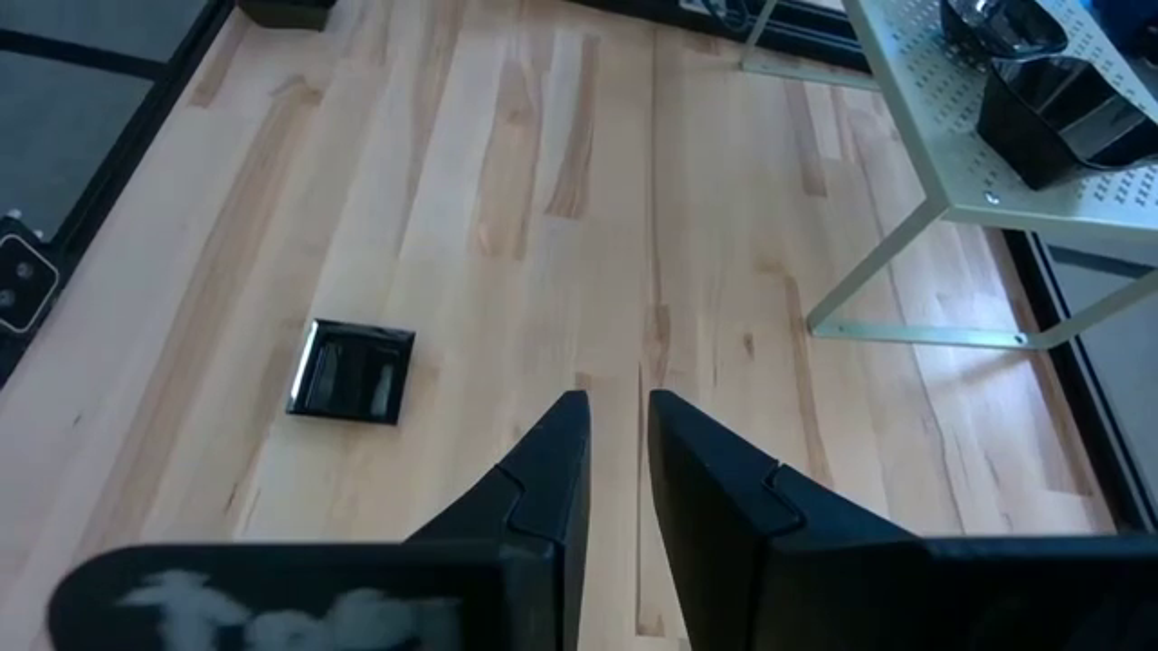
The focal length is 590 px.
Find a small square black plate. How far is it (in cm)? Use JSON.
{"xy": [348, 387], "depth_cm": 34.9}
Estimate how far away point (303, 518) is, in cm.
31.8
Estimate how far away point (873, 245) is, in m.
0.512
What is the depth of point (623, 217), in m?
0.470
